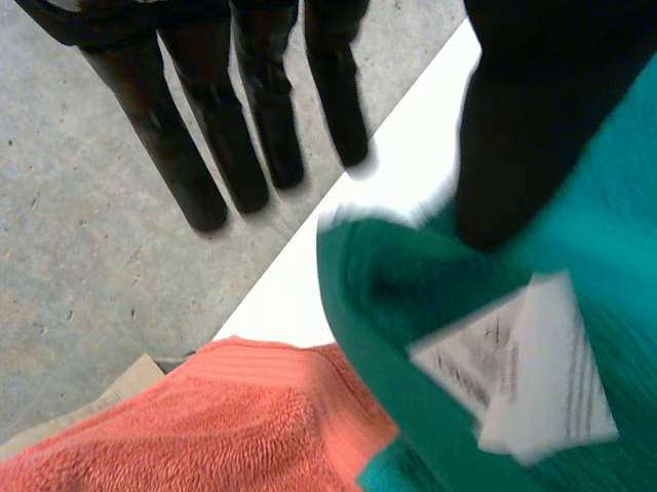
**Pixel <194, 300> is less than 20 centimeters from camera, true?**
No

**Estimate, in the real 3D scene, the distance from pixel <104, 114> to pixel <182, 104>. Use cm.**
Approx. 9.2 centimeters

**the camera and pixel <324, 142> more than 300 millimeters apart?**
Yes

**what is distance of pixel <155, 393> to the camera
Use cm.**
Approx. 25.0 centimeters

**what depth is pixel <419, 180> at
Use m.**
Approx. 0.368 meters

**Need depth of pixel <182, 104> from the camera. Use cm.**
Approx. 51.3 centimeters

